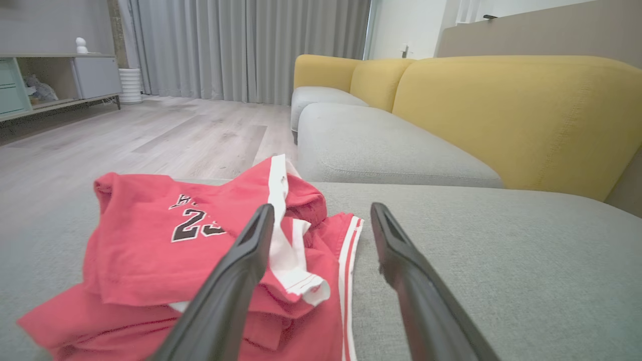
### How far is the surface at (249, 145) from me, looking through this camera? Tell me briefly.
From the lens, the surface at (249, 145) is about 1715 mm away.

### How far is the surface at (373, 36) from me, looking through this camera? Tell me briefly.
From the lens, the surface at (373, 36) is about 2917 mm away.

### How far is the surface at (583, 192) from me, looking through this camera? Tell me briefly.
From the lens, the surface at (583, 192) is about 650 mm away.

